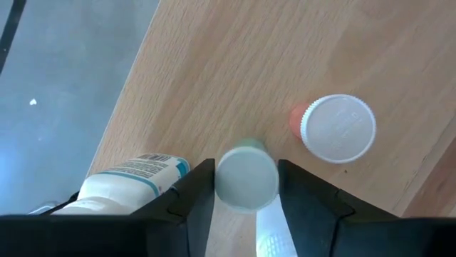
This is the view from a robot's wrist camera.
If this photo were printed on thin paper and viewed from the front, which side would the blue label seen at <135, 178> be on, right or left?
left
Which side edge of the image is the blue label seen at <135, 178> close to, left or right?
left
